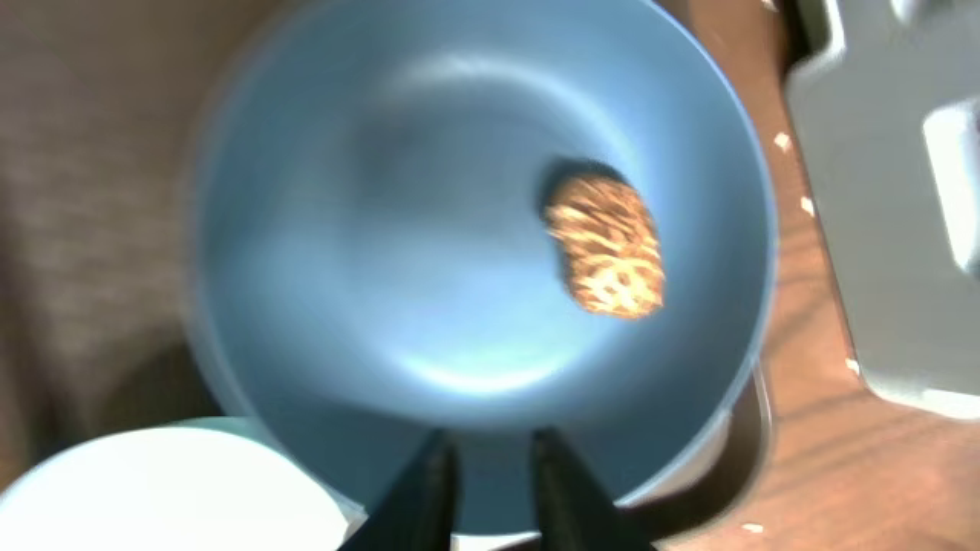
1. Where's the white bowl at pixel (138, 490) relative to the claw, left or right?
The answer is left.
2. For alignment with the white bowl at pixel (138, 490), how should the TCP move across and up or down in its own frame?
To center the white bowl at pixel (138, 490) on the tool axis, the gripper moves 12.0 cm left and 6.7 cm down.
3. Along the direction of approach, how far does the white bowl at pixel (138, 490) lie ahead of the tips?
The white bowl at pixel (138, 490) is 4.7 cm ahead.
